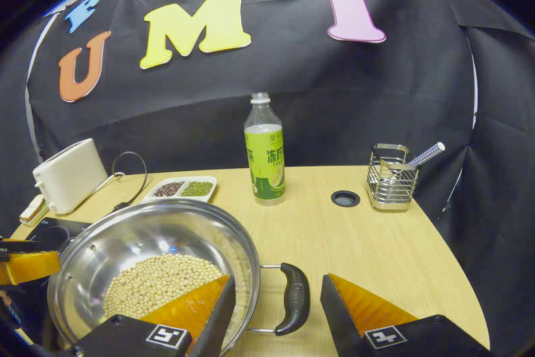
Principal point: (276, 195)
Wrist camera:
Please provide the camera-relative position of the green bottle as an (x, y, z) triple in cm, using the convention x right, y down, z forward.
(-1.8, -10.0, 32.3)

